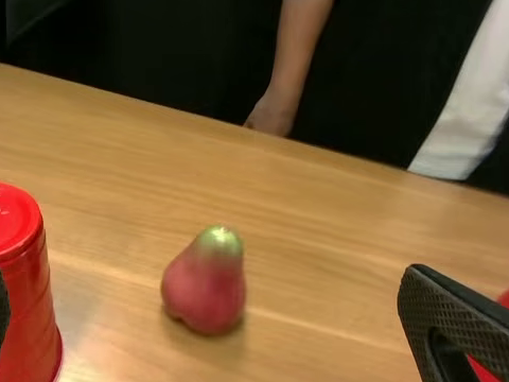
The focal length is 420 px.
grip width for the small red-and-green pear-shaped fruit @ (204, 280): 0.06m.
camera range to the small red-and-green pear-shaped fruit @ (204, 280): 0.28m.
